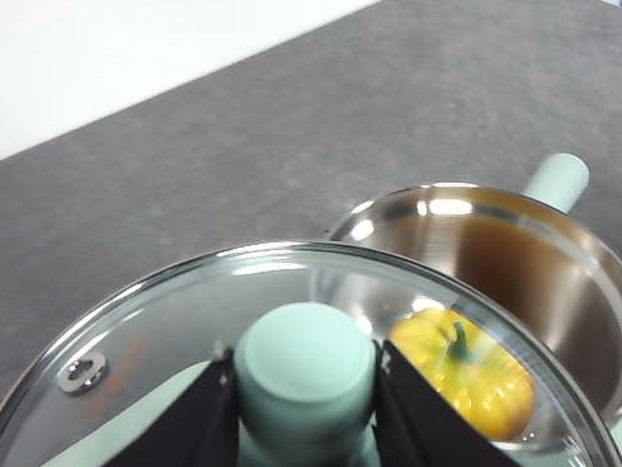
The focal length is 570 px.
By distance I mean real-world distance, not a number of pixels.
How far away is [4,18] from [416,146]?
0.401 meters

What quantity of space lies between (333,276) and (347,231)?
10.8 cm

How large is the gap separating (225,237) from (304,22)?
37.9cm

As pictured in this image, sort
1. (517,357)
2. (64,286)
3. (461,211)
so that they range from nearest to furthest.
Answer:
(517,357) → (461,211) → (64,286)

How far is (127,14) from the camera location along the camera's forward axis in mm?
585

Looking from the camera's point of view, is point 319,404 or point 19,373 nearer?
point 319,404

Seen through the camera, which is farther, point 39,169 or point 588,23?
point 588,23

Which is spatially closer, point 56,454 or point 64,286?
point 56,454

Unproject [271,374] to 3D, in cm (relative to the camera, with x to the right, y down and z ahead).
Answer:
(-0.8, 2.7, 10.9)

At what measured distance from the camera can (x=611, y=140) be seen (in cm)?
59.3

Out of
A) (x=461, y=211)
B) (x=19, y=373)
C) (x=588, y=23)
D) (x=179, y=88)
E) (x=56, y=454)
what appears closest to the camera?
(x=56, y=454)

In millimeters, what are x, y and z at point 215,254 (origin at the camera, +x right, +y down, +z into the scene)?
(-31, 7, 189)

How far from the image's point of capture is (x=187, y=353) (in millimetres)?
172

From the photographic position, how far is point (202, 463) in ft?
0.276

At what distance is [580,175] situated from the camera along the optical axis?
37.4 centimetres

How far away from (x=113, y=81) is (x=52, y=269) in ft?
0.781

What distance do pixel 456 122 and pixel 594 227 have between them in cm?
18.3

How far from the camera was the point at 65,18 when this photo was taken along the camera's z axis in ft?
1.789

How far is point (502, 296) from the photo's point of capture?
33.4cm

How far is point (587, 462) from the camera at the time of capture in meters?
0.151

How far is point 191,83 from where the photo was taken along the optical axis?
674mm

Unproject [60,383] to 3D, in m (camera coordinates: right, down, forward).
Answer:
(-0.068, 0.041, 0.157)

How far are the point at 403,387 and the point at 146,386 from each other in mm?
93
